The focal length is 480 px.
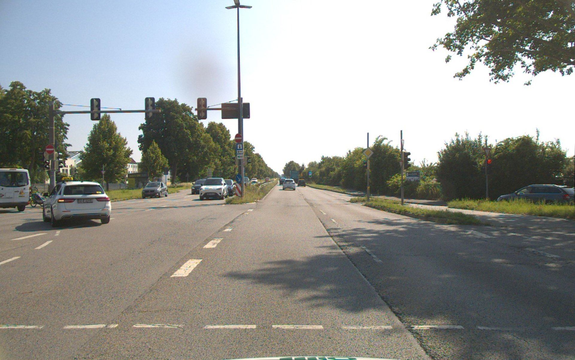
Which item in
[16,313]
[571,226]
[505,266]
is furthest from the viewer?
[571,226]

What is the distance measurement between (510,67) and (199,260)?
22.0 m

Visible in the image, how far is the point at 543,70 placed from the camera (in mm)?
23179

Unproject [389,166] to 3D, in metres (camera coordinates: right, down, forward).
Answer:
(11.55, -1.19, 57.68)

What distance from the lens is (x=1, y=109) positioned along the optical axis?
190 feet

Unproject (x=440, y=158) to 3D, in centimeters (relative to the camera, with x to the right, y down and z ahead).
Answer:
(1347, -157, 4387)

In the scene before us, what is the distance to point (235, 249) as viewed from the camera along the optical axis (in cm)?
1012

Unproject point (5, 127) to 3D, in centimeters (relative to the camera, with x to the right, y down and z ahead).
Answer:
(-3392, -552, 5726)

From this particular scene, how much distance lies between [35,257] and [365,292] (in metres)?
6.74

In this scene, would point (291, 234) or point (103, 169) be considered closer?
point (291, 234)

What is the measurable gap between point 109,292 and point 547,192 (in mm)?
25217

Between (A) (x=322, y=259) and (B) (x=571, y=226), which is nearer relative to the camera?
(A) (x=322, y=259)

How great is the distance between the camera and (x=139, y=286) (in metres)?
6.84

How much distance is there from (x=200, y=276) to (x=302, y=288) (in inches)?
68.6

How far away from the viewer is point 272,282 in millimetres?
7063

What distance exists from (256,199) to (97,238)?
1951cm

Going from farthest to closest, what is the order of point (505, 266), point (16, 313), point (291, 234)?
point (291, 234) → point (505, 266) → point (16, 313)

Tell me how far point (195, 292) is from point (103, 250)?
4779 millimetres

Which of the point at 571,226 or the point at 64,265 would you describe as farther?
the point at 571,226

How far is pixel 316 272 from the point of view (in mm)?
7731

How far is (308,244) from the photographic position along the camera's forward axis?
10.9 metres

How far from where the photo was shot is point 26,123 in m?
58.3

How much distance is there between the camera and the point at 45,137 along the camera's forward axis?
192 feet
